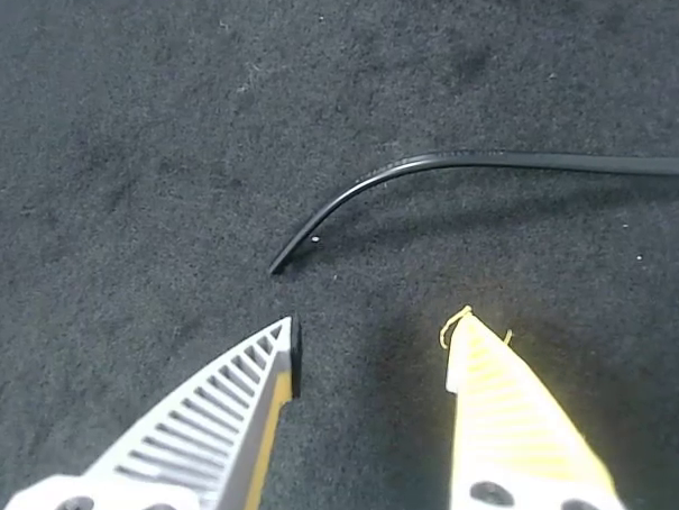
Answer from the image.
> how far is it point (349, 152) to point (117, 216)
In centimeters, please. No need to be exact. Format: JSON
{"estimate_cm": 8}
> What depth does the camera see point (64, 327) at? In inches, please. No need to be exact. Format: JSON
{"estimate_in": 7}
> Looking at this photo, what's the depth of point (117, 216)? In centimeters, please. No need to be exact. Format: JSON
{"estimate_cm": 17}
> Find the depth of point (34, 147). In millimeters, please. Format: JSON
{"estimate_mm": 187}
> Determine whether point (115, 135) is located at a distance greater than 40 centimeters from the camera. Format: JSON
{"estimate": false}
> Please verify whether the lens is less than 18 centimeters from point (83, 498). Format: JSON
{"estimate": true}
